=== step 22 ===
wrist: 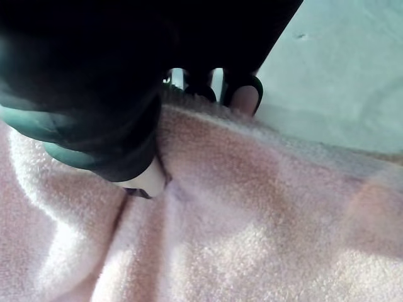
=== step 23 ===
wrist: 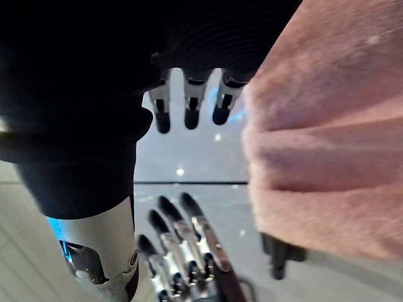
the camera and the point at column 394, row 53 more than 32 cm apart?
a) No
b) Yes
a
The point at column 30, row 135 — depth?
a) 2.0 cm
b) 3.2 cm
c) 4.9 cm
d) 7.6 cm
c
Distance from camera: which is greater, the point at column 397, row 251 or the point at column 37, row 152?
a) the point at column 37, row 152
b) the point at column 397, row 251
b
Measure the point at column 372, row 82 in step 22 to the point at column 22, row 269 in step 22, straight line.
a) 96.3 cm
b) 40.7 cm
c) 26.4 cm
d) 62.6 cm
c
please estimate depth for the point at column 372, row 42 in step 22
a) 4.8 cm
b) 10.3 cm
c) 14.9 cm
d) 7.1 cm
c
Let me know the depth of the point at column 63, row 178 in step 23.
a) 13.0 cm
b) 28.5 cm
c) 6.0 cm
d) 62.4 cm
c
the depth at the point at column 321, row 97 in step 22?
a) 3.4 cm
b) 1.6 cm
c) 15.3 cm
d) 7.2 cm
c
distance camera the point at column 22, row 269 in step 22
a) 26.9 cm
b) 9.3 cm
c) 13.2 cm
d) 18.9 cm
b
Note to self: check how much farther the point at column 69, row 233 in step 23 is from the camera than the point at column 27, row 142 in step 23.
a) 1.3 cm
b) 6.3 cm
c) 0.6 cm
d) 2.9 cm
d
